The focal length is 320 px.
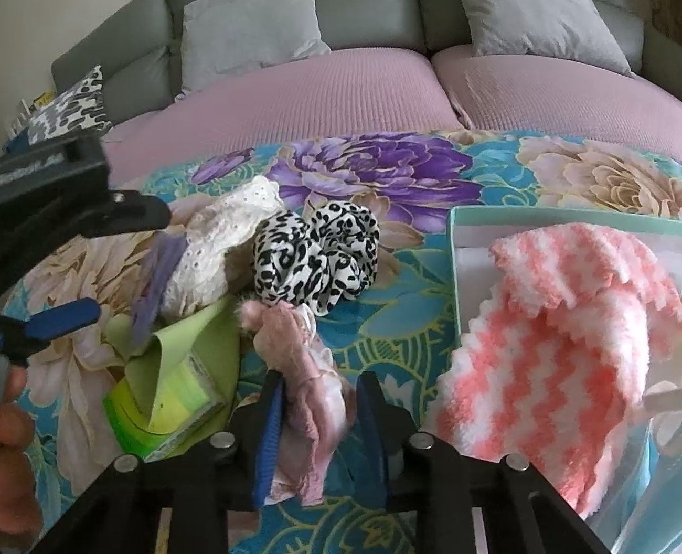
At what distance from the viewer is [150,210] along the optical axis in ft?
0.424

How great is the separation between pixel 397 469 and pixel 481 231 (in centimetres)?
13.8

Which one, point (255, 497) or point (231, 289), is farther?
point (231, 289)

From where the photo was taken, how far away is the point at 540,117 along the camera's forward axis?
313 millimetres

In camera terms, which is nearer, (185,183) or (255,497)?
(255,497)

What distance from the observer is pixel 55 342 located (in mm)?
203

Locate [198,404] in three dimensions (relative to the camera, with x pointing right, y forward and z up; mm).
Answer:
(-66, 131, -59)

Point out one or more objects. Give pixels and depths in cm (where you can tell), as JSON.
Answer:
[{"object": "pink fuzzy cloth", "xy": [307, 397], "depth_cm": 11.2}, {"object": "pink bed cover", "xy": [322, 93], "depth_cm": 42.7}, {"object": "teal tray", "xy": [459, 261]}, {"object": "black-and-white leopard-print scrunchie", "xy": [317, 261], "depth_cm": 15.3}, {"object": "pink-and-white zigzag towel", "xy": [548, 334], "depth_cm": 10.6}]

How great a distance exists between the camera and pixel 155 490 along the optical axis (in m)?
0.056

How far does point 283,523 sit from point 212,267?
12.1cm

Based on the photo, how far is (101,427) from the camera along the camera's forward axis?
15.3 centimetres

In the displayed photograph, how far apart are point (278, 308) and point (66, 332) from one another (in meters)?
0.141

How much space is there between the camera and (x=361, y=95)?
40.3cm

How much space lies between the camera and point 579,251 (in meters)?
0.121

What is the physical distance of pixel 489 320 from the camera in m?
0.125

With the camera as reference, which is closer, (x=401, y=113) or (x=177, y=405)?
(x=177, y=405)

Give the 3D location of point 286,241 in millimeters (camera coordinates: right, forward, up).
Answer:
(-24, 144, 16)

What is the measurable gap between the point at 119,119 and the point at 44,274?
91.7cm
